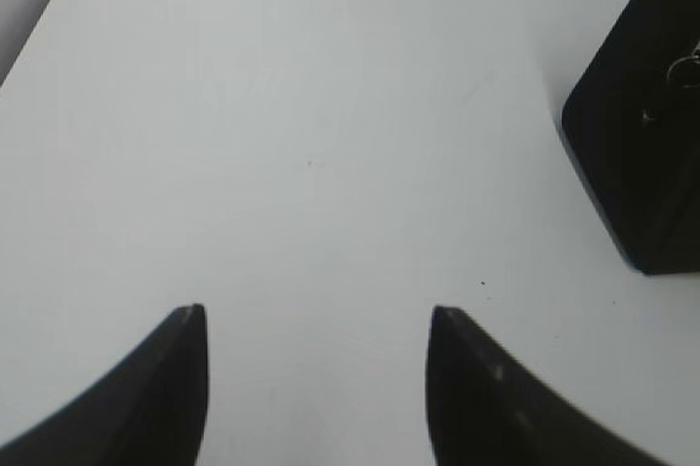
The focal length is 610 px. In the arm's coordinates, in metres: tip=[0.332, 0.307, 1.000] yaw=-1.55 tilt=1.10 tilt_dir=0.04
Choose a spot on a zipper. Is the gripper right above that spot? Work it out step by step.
Zipper: at (684, 65)
Where the gripper would land: below the picture
Error right in the picture ≈ 0.215 m
Error up in the picture ≈ 0.241 m
Picture right, in the arm's axes = (cos(yaw), sin(yaw)) = (cos(-1.55), sin(-1.55)) = (0.021, -1.000)
Picture up, in the arm's axes = (-sin(yaw), cos(yaw)) = (1.000, 0.021)
Move = error right × picture right + error up × picture up = 0.215 × (0.021, -1.000) + 0.241 × (1.000, 0.021) = (0.246, -0.210) m
Target = tip + move = (0.332, 0.307) + (0.246, -0.210) = (0.578, 0.097) m
Distance to move = √(0.246² + (-0.210)²) = 0.323 m
Lined up (within 0.02 m)? 0.323 ≥ 0.02, so no
